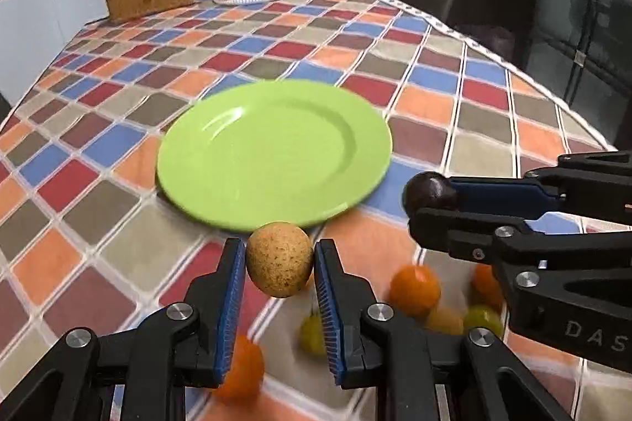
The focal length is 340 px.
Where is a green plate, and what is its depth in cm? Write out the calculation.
Pixel: (278, 152)
Edge pixels: (156, 163), (393, 145)
Span in pixels = sqrt((393 - 156)^2 + (163 - 145)^2) = 238 px
True span ≈ 21.7 cm
Depth = focal length * true span / span in pixels = 340 * 21.7 / 238 = 31.0 cm
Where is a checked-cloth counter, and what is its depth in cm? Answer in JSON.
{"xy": [399, 52], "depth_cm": 49.7}
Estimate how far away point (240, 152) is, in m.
0.329
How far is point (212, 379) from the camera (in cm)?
6.7
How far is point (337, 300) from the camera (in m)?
0.091
